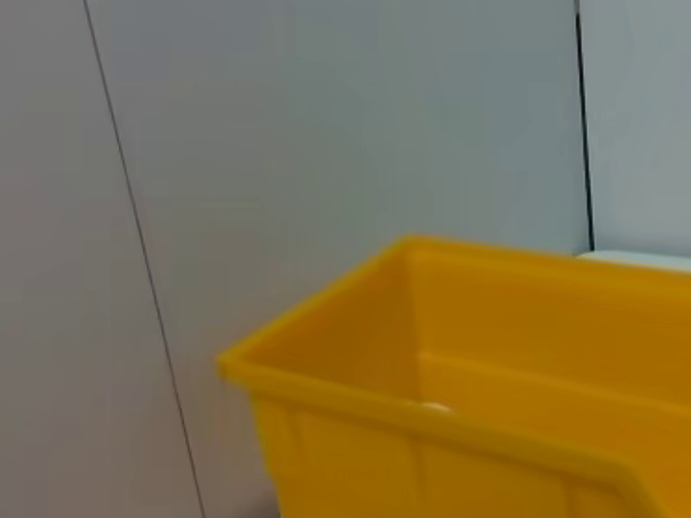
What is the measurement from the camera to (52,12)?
17.05 inches

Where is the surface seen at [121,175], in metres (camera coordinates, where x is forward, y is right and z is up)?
(0.468, -0.092, 0.034)

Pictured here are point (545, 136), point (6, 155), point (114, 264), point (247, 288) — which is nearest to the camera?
point (6, 155)

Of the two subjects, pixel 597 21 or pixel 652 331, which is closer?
pixel 652 331

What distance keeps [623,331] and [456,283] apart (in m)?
0.085

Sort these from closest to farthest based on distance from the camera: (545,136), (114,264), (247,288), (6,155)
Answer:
1. (6,155)
2. (114,264)
3. (247,288)
4. (545,136)

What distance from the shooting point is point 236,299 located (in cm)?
53.2

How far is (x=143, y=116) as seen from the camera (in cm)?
47.3

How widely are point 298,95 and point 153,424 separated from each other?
0.559 feet

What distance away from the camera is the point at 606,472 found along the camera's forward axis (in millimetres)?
356

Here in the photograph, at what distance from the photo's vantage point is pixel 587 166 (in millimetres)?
801

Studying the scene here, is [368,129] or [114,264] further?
[368,129]

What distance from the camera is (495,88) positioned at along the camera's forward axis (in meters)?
0.688

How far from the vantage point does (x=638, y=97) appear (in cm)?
75.8

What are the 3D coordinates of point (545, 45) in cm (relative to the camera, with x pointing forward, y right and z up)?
(73.2, 12.9, 13.9)

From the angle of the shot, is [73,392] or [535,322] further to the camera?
[535,322]

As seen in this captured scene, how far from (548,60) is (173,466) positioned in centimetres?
38.1

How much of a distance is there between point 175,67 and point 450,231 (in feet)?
0.783

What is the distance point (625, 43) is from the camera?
748 mm

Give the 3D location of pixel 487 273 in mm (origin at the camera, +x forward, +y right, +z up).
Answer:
(521, 66, -7)

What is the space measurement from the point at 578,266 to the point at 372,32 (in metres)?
0.176

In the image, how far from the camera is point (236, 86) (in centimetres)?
51.3

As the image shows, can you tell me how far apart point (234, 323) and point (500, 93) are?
0.256 m
